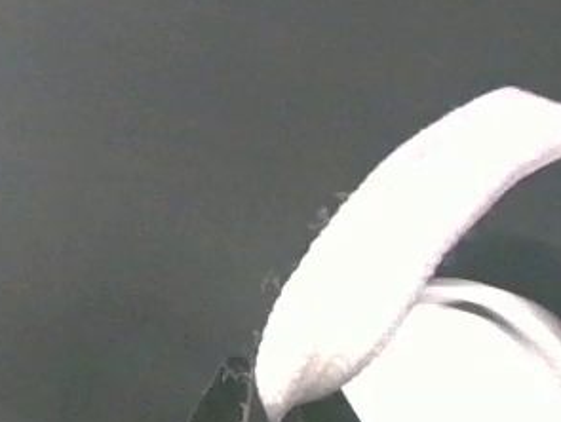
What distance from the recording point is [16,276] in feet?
1.140

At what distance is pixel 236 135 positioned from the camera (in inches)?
12.22

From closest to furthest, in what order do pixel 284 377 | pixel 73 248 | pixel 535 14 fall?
pixel 284 377
pixel 535 14
pixel 73 248

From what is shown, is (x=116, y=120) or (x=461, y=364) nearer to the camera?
(x=461, y=364)

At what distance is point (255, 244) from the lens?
0.297 m

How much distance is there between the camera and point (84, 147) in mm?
345

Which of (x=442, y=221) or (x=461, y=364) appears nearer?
(x=442, y=221)

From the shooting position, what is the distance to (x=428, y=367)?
21.7 cm

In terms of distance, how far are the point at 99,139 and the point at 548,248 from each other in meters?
0.200

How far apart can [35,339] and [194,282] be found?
8.6 cm

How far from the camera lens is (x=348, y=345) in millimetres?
90

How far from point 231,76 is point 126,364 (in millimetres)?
128

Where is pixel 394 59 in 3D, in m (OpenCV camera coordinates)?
(0.044, -0.059, 0.286)

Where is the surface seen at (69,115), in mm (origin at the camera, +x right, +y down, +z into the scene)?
(-102, -46, 354)

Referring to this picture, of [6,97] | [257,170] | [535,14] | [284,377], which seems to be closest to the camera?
[284,377]

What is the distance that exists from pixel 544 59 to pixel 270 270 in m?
0.127

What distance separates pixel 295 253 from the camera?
11.35 inches

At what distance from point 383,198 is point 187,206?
21.8 cm

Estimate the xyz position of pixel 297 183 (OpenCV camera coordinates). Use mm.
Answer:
(7, -11, 294)

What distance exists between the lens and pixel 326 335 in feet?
0.292

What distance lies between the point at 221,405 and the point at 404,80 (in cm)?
21.9

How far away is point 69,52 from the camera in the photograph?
362 mm

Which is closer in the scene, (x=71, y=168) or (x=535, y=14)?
(x=535, y=14)
